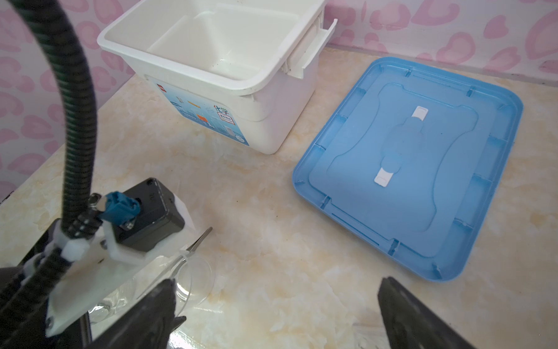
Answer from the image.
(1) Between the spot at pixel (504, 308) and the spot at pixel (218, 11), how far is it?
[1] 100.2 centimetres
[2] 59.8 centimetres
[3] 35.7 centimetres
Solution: 2
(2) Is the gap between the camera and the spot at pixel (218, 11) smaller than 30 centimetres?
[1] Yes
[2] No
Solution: 2
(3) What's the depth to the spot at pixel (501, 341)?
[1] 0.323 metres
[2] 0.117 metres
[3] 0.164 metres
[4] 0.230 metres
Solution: 4
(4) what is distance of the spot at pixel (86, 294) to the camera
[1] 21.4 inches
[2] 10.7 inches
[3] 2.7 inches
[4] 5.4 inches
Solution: 4
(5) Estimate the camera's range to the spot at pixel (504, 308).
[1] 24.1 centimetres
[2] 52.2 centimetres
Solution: 1
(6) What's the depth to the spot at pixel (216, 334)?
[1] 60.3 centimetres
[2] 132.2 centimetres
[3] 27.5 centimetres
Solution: 3
